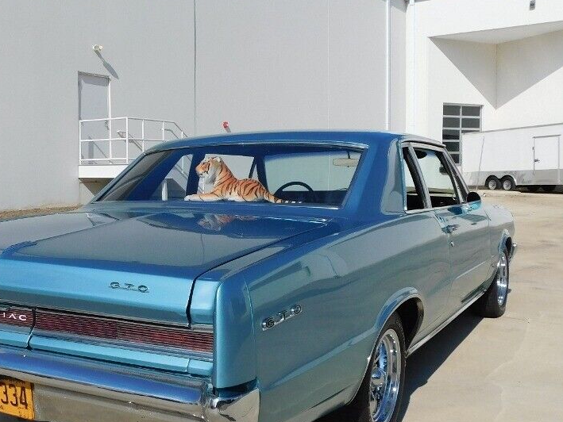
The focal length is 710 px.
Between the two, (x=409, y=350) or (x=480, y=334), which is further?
(x=480, y=334)

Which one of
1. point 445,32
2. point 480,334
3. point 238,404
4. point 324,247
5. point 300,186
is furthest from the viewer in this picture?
point 445,32

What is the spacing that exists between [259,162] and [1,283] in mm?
1733

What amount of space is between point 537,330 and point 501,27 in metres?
25.1

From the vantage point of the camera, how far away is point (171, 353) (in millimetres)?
2179

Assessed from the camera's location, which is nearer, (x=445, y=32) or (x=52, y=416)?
(x=52, y=416)

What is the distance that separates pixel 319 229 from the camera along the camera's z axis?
2843 mm

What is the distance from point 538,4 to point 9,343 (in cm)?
2846

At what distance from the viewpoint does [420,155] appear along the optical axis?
4.27 metres

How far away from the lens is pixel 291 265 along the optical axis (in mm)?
2356

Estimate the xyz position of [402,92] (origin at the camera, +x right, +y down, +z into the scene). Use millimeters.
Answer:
(4911, -4880, 30229)

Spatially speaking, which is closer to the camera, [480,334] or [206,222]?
[206,222]

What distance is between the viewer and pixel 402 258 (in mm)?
3234

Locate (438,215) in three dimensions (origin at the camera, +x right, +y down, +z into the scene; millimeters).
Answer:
(841, 25, 3974)

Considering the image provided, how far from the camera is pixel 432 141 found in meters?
4.58

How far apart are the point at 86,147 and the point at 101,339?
14364 mm

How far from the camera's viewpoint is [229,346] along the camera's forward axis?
80.9 inches

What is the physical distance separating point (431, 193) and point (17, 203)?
1143 cm

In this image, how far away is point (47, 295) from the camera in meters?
2.33

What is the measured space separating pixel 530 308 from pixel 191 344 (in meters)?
4.67

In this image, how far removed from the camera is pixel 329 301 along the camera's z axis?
100.0 inches

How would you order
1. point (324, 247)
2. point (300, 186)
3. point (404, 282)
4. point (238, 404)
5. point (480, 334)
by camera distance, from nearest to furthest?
point (238, 404)
point (324, 247)
point (404, 282)
point (300, 186)
point (480, 334)

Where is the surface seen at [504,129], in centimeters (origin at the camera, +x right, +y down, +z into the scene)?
(815, -299, 2743)
